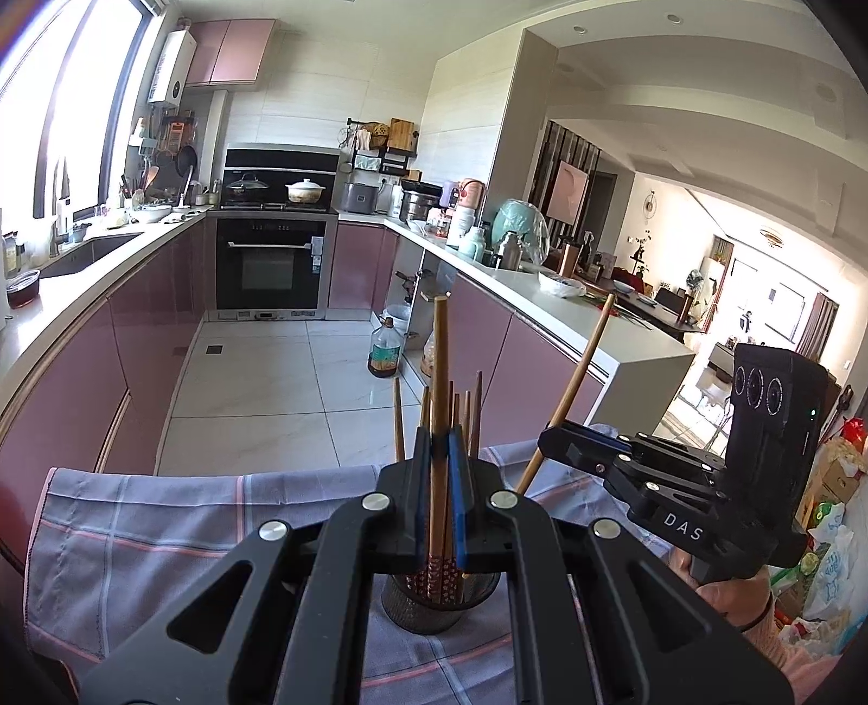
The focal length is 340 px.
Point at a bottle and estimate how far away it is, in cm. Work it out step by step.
Location: (384, 356)
Edges: (381, 377), (390, 317)
Size in the image = √((390 − 381)² + (377 − 317)²) = 61 px
Real size ≈ 35.3 cm
Distance = focal length × real size ÷ size in the image = 340 × 35.3 ÷ 61 = 196.8 cm
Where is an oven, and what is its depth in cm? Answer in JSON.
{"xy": [272, 258], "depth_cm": 200.3}
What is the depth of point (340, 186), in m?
2.365
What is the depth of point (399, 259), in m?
2.086
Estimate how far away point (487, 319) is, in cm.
120.1
